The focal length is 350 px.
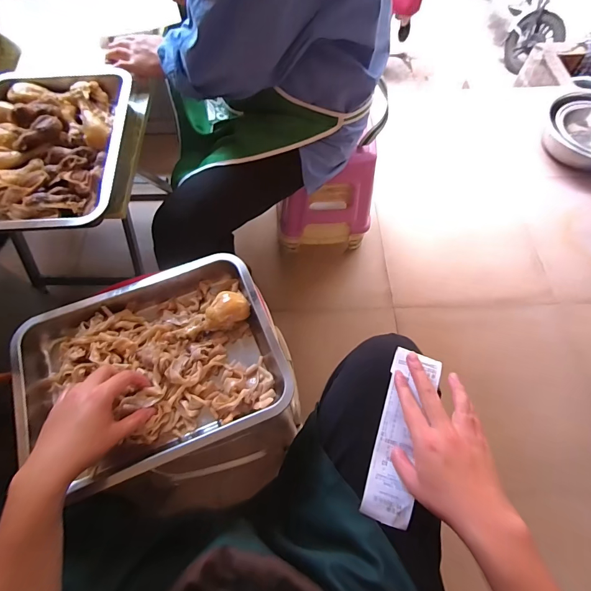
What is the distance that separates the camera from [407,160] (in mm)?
1567

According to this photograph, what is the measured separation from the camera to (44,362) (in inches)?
20.05

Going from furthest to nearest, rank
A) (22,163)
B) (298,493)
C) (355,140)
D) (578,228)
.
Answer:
(578,228) > (355,140) > (22,163) > (298,493)

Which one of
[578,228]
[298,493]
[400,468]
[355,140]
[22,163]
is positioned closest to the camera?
[400,468]

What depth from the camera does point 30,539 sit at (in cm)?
33.4

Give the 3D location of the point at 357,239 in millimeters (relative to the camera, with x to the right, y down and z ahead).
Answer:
(191, -176, 1120)

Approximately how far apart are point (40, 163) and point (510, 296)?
4.040 ft

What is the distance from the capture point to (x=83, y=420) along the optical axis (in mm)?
391

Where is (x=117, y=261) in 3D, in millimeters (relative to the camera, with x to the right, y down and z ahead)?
(-610, -117, 1183)

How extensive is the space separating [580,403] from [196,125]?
4.075 feet

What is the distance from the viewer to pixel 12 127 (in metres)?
0.584

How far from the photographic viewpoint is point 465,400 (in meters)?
0.418

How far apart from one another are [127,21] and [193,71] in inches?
19.27

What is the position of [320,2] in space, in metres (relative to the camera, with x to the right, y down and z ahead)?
(0.034, -0.409, 0.495)

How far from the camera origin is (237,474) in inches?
37.06

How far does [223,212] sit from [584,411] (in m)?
1.102

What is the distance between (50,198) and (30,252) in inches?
25.51

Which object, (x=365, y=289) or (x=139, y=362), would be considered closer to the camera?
(x=139, y=362)

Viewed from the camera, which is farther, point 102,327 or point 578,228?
point 578,228

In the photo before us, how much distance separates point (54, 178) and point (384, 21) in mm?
589

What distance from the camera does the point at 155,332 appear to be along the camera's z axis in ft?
1.731

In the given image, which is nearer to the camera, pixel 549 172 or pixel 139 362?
pixel 139 362

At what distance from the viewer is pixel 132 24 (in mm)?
872
